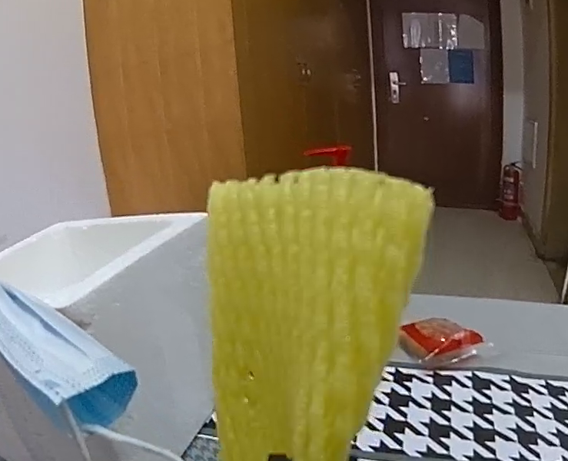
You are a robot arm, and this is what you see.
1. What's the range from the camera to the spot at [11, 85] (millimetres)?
1269 mm
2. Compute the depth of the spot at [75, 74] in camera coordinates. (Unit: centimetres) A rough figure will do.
154 cm
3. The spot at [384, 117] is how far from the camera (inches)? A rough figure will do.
149 in
